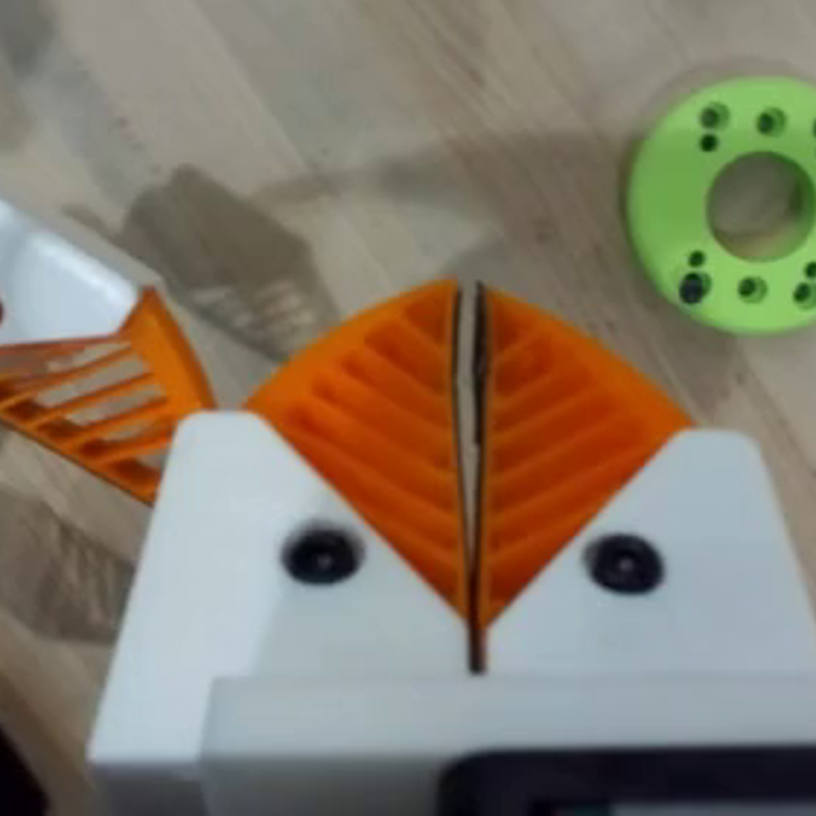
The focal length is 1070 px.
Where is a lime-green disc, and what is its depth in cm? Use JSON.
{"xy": [756, 115], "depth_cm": 36.0}
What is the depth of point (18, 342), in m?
0.217
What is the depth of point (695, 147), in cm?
36.2
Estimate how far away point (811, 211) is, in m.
0.369
